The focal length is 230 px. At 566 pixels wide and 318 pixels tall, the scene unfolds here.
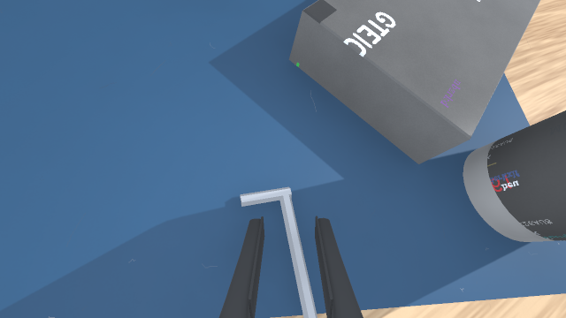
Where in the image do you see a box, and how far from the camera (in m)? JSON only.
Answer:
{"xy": [412, 63], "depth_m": 0.118}

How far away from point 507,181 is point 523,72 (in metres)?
0.144

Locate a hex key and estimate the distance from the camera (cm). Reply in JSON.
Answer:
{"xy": [292, 241], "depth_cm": 10.3}

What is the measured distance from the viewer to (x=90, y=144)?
0.351ft

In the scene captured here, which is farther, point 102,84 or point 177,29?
point 177,29

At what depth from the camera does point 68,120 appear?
0.109 metres

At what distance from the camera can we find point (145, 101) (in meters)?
0.120

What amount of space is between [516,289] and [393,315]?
0.072 m

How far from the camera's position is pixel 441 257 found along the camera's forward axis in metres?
0.118

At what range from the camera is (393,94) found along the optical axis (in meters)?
0.117

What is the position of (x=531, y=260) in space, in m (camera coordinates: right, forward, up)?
(0.137, 0.128, -0.056)

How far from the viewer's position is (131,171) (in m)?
0.106

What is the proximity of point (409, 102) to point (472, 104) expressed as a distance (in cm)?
3.2

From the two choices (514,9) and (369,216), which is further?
(514,9)

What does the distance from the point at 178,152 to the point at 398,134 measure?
11.9 centimetres

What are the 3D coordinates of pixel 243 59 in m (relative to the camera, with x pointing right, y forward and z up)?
(-0.024, 0.143, 0.061)

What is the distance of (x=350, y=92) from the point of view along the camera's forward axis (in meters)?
0.134

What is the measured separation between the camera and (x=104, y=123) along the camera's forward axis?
0.112m
